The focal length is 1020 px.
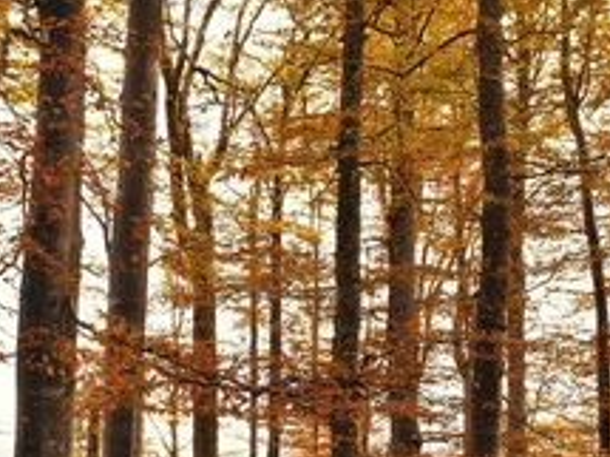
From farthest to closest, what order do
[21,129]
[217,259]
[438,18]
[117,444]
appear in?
[438,18]
[217,259]
[117,444]
[21,129]

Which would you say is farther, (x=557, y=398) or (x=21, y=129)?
(x=557, y=398)

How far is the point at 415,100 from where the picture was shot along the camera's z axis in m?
15.2

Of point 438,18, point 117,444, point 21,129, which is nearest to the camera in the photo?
point 21,129

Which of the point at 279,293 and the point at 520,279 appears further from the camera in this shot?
the point at 520,279

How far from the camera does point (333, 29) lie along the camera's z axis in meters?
14.1

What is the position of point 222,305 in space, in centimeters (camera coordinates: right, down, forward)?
(-144, 139, 1842)

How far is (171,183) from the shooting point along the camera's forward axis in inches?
664

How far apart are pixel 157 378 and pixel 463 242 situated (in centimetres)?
918

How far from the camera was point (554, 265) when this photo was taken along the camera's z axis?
18.1 metres

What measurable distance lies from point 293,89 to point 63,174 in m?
10.1

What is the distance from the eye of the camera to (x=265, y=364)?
8827 mm

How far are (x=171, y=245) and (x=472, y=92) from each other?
16.7ft

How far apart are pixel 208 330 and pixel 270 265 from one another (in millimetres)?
1679

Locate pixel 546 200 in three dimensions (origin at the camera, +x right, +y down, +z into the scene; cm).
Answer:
(396, -47, 1636)

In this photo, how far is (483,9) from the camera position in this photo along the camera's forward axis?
12085 mm

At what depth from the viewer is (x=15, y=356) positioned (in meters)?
8.34

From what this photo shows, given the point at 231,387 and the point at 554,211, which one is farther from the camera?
the point at 554,211

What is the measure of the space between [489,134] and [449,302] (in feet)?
26.4

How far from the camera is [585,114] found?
18.6 metres

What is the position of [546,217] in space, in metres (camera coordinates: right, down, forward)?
(4.03, -0.19, 16.64)

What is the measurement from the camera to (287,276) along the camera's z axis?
50.9 ft

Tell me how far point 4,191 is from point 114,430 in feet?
13.6
